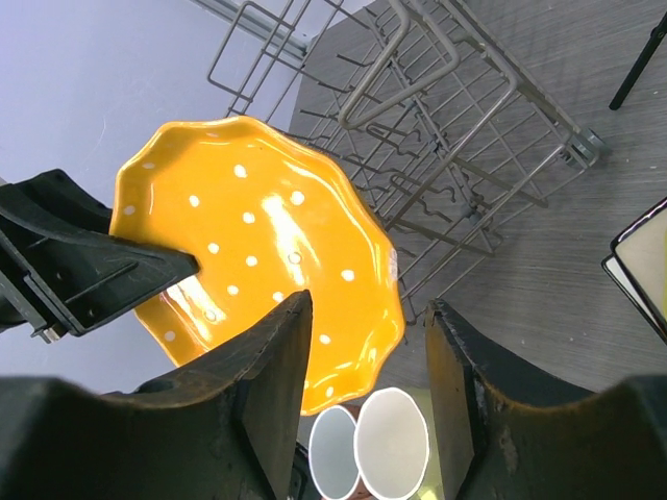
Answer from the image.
What's the camera's distance to pixel (x=504, y=398) in mm? Number only.
Answer:
61
Does pixel (x=126, y=236) lie farther from the camera than pixel (x=327, y=142)? (yes/no)
Answer:
No
Under 450 mm from the camera, pixel (x=121, y=195)? (yes/no)
Answer:
Yes
distance camera pixel (x=366, y=375)
(in mm) Number only.
Answer:
268
Camera distance of pixel (x=642, y=334) in mm? Number only.
Answer:
307
I'd like to know the distance between pixel (x=235, y=296) and pixel (x=126, y=236). (in mm) Number only.
Answer:
77
How far apart are pixel (x=366, y=375) and pixel (x=504, y=398) in real space, point to point in mm? Number only.
Answer:
214
I'd like the distance from the camera to pixel (x=235, y=296). (in mm) Number only.
Answer:
296
